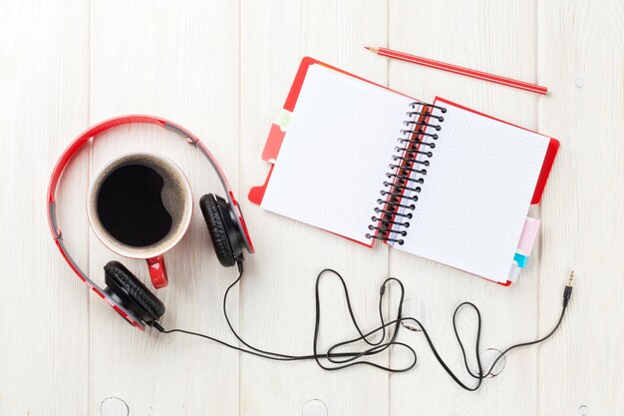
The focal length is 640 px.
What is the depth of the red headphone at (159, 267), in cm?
83.1
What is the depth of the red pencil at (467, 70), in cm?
91.5
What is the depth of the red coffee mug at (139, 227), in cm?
81.9
